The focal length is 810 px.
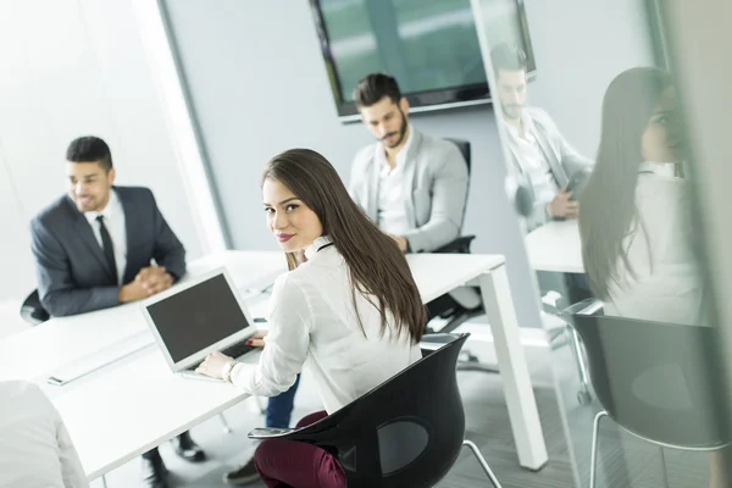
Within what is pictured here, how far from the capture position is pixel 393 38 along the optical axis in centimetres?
391

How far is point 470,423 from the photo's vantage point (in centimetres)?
321

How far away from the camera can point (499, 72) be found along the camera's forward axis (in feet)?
1.74

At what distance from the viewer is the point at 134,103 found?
5.21 metres

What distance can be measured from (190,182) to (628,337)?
17.0ft

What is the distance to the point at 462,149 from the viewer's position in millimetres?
3299

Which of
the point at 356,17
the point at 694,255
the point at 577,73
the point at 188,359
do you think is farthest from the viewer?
the point at 356,17

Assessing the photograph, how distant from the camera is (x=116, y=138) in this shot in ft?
16.8

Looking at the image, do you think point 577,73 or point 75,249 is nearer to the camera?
point 577,73

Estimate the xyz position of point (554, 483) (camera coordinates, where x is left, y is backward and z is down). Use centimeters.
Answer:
(-61, -262, 78)

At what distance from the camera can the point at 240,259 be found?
3.53 metres

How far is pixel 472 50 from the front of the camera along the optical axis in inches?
139

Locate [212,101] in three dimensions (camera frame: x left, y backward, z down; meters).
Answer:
(0.99, -5.21, -0.91)

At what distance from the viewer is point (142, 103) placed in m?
5.25

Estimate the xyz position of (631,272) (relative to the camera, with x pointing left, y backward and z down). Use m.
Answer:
(-0.16, -0.50, 0.02)

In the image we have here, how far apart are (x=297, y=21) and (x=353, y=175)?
1174 millimetres

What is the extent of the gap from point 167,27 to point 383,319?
395 cm

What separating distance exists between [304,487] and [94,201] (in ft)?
6.11

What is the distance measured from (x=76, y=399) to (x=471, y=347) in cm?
225

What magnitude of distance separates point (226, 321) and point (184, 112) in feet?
10.7

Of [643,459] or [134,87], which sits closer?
[643,459]

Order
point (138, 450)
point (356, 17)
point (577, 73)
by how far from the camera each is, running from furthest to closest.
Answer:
1. point (356, 17)
2. point (138, 450)
3. point (577, 73)
